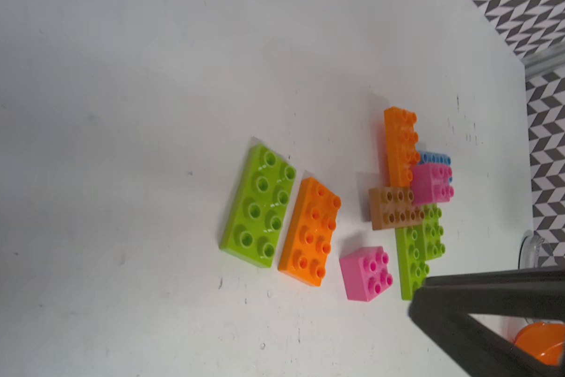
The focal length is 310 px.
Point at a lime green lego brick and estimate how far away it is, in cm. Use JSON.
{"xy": [252, 232], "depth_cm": 18.3}
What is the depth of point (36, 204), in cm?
12.8
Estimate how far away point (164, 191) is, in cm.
16.2
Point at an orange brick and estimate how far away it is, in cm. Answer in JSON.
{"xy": [308, 242], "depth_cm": 20.7}
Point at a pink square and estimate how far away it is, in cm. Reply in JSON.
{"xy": [364, 265], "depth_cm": 23.0}
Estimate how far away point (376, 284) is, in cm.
23.6
